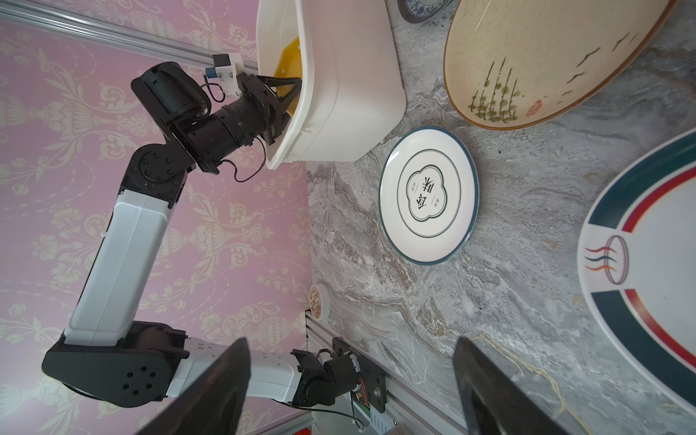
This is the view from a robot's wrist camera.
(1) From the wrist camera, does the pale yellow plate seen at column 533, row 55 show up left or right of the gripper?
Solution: right
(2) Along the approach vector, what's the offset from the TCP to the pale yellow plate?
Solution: about 21.3 centimeters
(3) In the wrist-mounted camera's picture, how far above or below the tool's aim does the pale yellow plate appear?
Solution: up 11.0 centimeters
